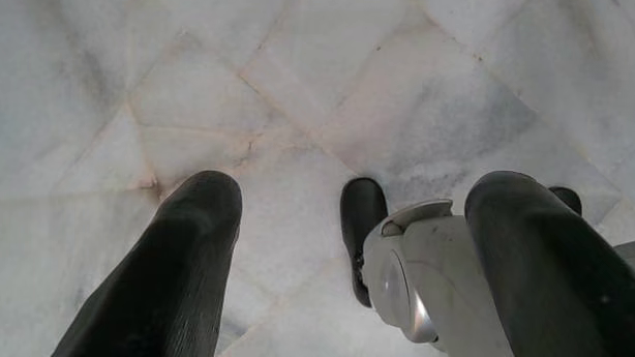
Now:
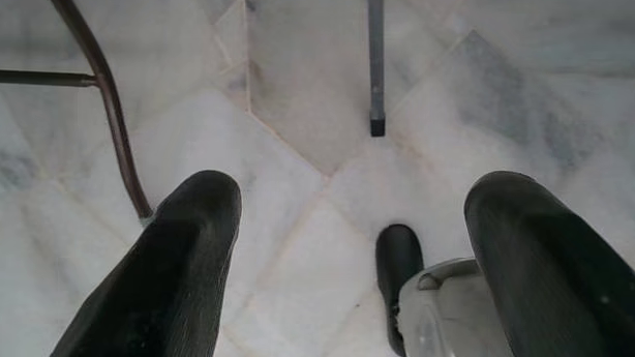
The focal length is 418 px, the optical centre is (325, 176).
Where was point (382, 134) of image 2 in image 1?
out of view
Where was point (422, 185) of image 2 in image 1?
out of view
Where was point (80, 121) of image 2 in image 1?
out of view
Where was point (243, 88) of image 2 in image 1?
out of view
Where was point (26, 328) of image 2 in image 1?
[26, 70]
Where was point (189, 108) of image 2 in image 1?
out of view
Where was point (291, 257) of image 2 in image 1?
out of view
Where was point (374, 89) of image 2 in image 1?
out of view
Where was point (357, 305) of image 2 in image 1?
[380, 45]
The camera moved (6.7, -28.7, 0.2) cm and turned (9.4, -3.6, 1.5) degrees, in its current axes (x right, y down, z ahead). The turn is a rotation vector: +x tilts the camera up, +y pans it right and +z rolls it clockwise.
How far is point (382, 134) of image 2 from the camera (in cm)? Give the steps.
In image 1: out of view, so can't triangulate
Depth ~ 64.4 cm
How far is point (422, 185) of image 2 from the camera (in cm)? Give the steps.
In image 1: out of view, so can't triangulate
Depth ~ 63.6 cm
